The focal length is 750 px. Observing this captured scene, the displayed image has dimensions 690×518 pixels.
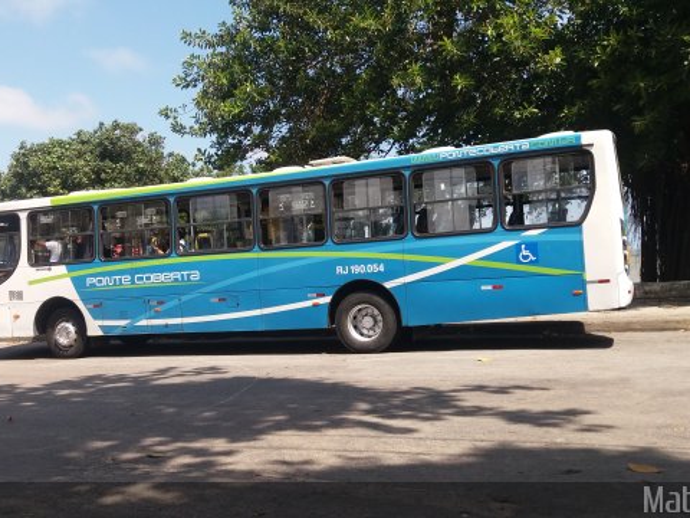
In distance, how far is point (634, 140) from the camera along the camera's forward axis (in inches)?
566

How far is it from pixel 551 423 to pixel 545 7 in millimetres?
10563

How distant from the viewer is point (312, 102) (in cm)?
1702

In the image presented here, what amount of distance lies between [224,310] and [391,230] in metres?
2.88

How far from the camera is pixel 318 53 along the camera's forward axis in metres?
16.3

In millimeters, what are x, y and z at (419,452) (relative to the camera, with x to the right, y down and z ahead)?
(510, 1338, 5213)

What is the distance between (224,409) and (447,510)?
3391 mm

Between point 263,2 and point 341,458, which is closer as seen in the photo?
point 341,458

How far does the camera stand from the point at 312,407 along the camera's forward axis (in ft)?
22.5

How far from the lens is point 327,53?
1635cm

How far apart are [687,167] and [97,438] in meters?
14.9

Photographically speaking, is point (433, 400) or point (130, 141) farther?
point (130, 141)

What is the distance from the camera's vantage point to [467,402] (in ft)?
22.5

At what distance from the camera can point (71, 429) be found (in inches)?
249

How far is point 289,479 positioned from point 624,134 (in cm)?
1207

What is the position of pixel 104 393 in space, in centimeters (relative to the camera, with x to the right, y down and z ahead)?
(-268, 150, 819)

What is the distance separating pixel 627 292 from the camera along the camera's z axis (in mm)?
9900

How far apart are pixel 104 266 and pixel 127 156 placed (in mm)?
22638

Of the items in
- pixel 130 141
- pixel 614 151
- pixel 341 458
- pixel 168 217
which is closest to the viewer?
pixel 341 458

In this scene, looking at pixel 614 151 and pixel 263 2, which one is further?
pixel 263 2

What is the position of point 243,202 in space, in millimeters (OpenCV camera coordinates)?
(-1563, -875, 11441)

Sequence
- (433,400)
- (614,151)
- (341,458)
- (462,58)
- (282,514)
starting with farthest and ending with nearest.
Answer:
(462,58)
(614,151)
(433,400)
(341,458)
(282,514)

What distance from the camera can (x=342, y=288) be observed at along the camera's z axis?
36.0ft
